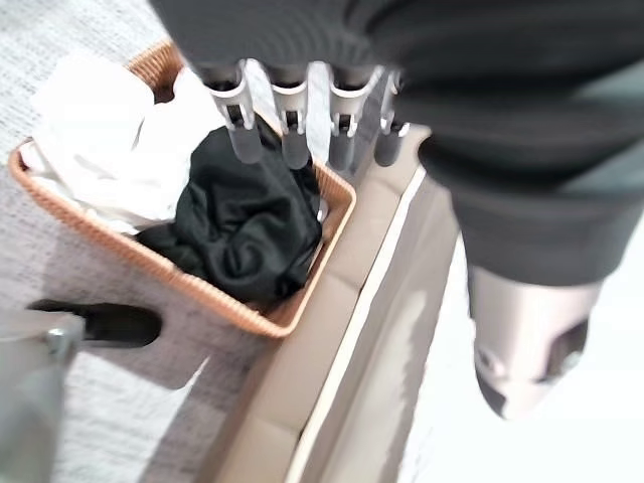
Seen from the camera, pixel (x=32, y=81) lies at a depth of 52.2 centimeters.
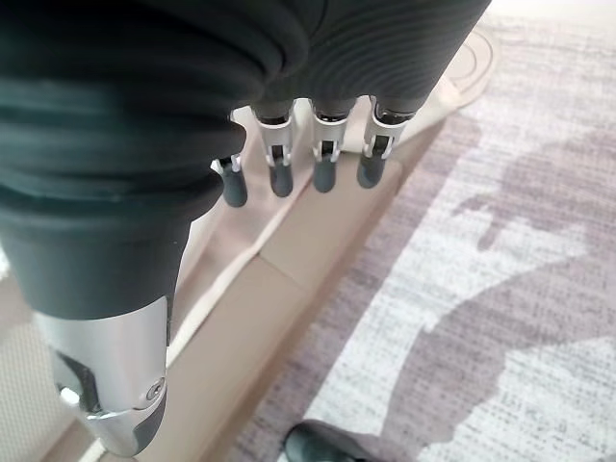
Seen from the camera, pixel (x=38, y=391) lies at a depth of 20.9 centimeters.
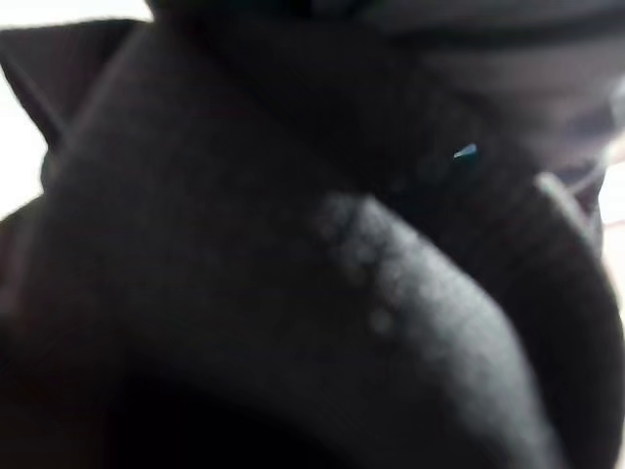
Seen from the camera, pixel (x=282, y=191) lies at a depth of 5.5 centimeters.
